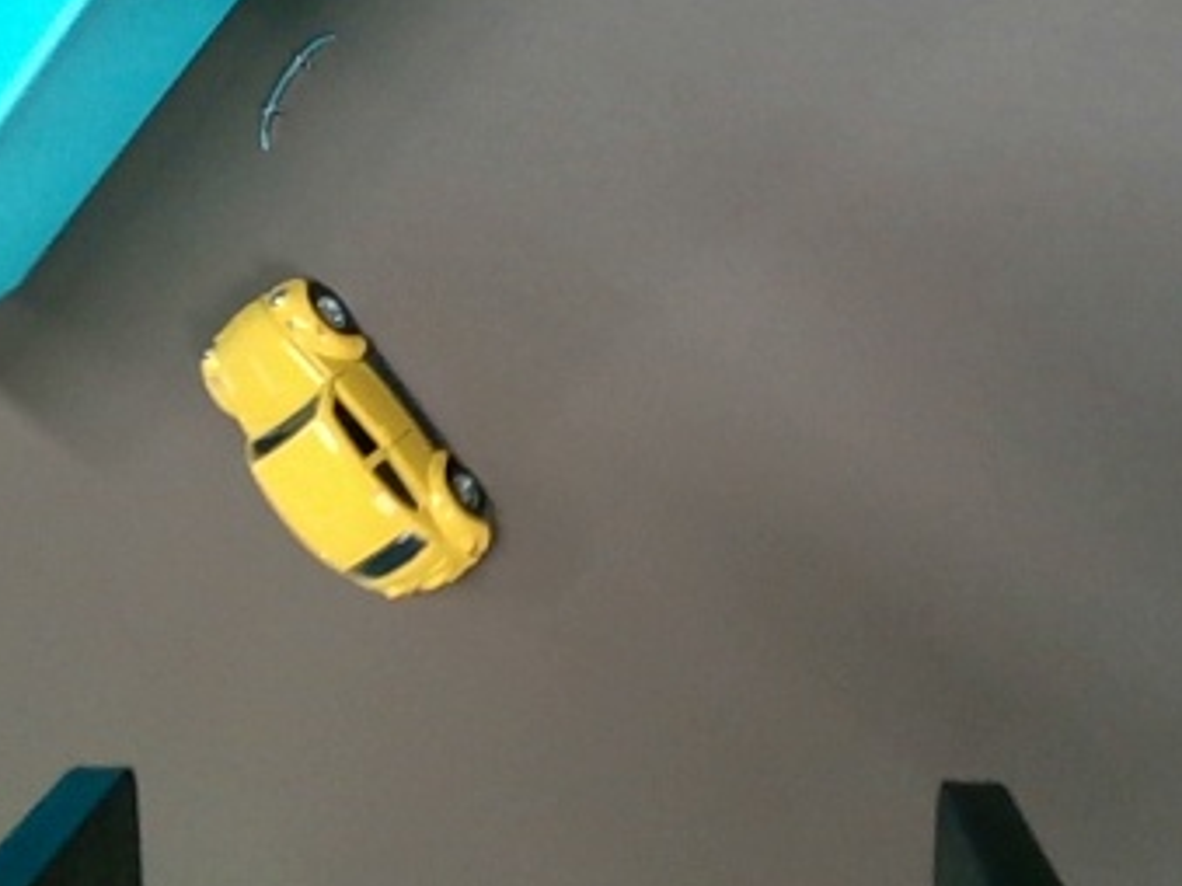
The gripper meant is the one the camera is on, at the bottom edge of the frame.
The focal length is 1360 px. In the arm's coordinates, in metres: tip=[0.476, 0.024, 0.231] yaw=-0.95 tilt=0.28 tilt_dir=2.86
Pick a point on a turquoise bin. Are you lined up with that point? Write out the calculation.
Turquoise bin: at (165, 15)
Spot straight below the gripper: (770, 346)
Gap right in the image ≈ -0.155 m
Gap up in the image ≈ 0.096 m
Image right, in the arm's axes = (cos(yaw), sin(yaw)) = (cos(-0.95), sin(-0.95)) = (0.582, -0.813)
Image up, in the arm's axes = (-sin(yaw), cos(yaw)) = (0.813, 0.582)
Move = gap right × image right + gap up × image up = -0.155 × (0.582, -0.813) + 0.096 × (0.813, 0.582) = (-0.012, 0.182) m
Target = tip + move = (0.476, 0.024) + (-0.012, 0.182) = (0.464, 0.206) m
Distance to move = √((-0.012)² + 0.182²) = 0.182 m
Lined up (within 0.02 m)? 0.182 ≥ 0.02, so no
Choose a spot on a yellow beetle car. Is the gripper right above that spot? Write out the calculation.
Yellow beetle car: at (343, 444)
Spot straight below the gripper: (770, 346)
Gap right in the image ≈ -0.120 m
Gap up in the image ≈ -0.026 m
Image right, in the arm's axes = (cos(yaw), sin(yaw)) = (cos(-0.95), sin(-0.95)) = (0.582, -0.813)
Image up, in the arm's axes = (-sin(yaw), cos(yaw)) = (0.813, 0.582)
Move = gap right × image right + gap up × image up = -0.120 × (0.582, -0.813) + (-0.026) × (0.813, 0.582) = (-0.091, 0.082) m
Target = tip + move = (0.476, 0.024) + (-0.091, 0.082) = (0.385, 0.106) m
Distance to move = √((-0.091)² + 0.082²) = 0.122 m
Lined up (within 0.02 m)? 0.122 ≥ 0.02, so no
